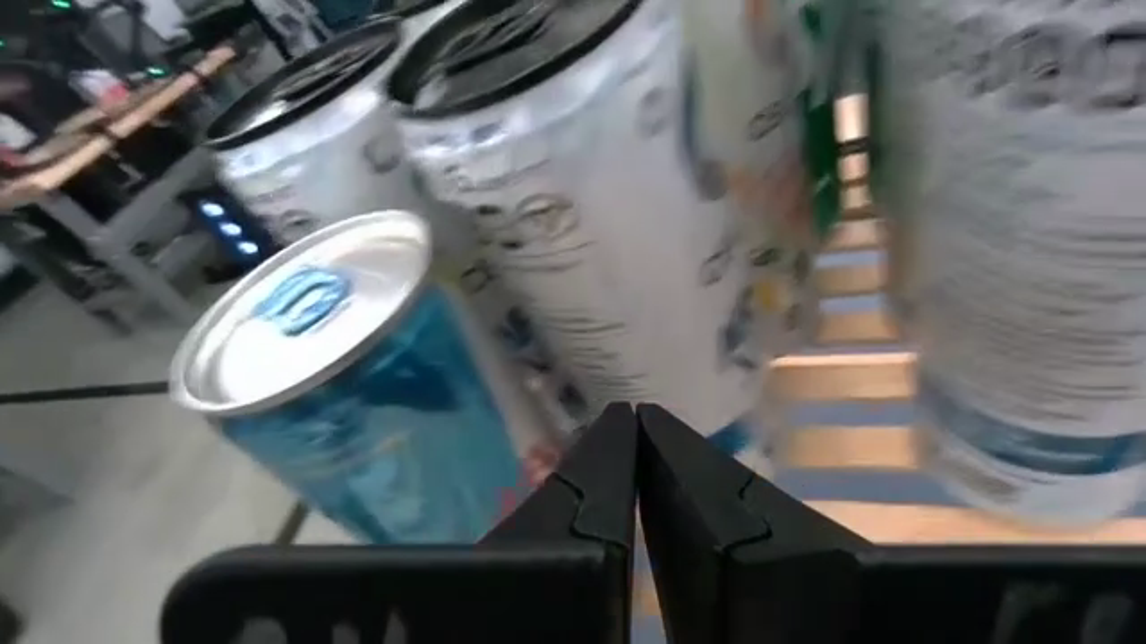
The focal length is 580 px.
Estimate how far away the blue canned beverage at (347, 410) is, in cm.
10.1
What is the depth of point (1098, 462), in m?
0.124
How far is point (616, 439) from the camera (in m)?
0.087
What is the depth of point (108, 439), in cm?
234.7
